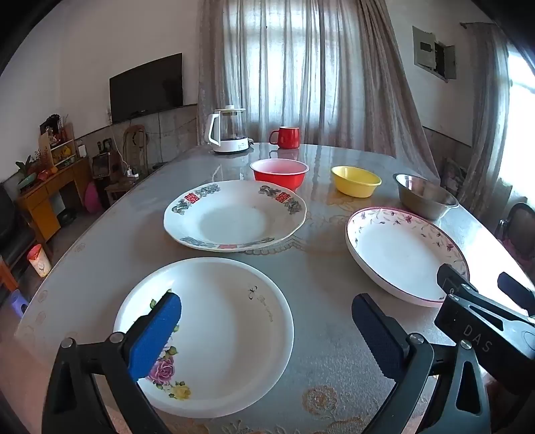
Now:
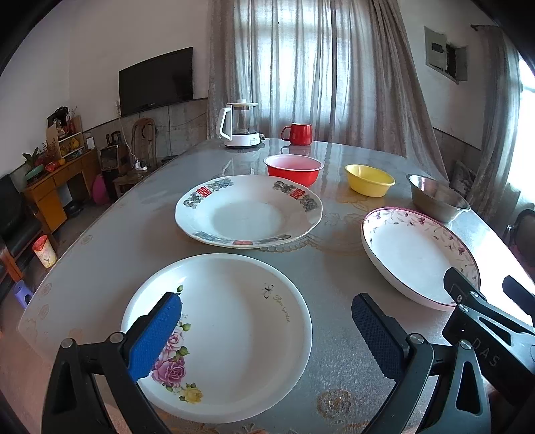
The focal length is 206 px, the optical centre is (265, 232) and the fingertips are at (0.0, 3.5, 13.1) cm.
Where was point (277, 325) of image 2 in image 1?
[260, 325]
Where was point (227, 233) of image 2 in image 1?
[213, 237]
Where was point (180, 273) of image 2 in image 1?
[168, 277]
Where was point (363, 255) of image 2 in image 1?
[347, 255]
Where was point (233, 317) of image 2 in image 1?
[220, 318]
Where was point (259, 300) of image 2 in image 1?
[244, 301]
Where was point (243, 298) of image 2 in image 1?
[229, 299]
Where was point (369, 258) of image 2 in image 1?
[353, 258]
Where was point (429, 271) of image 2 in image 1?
[416, 269]
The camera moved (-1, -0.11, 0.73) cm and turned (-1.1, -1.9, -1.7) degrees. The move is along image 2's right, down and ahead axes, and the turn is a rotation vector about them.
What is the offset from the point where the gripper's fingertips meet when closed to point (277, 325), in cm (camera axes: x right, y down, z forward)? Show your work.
Same point in image 1: (260, 325)
Lens distortion: small
Without the rotation = (260, 325) rotated by (1.1, 1.9, 1.7) degrees = (264, 320)
Parallax in x = 264 - 277 = -13 px
Pixels from centre = 264 - 265 = -1 px
Depth = (focal length * move right - pixels from centre * move ahead) / parallax = (206 * (-1) - (-1) * 0.73) / (-13) = (-206 - (-0.73)) / (-13) = -205.27 / (-13) = 15.8 cm
Right of the camera: about 0.9 cm
Down from the camera: about 7.7 cm
Offset = (right, down, depth) - fingertips = (0.9, 7.7, 15.8) - (0.0, 3.5, 13.1) = (0.9, 4.2, 2.7) cm
Would closing now pinch that exact spot? no
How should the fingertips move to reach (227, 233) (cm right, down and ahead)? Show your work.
Same point in image 1: (213, 237)
Lens distortion: small
Without the rotation = (213, 237) rotated by (1.1, 1.9, 1.7) degrees = (220, 232)
Parallax in x = 220 - 227 = -7 px, too small to triangulate
Depth by eye: about 25.3 cm
Right of the camera = (x - centre x) * depth / focal length = (227 - 265) * 25.3 / 206 = -4.7 cm
Down from the camera = (y - centre y) * depth / focal length = (233 - 232) * 25.3 / 206 = 0.1 cm
Offset = (right, down, depth) - fingertips = (-4.7, 0.1, 25.3) - (0.0, 3.5, 13.1) = (-4.7, -3.4, 12.2) cm
Would closing now pinch that exact spot? no
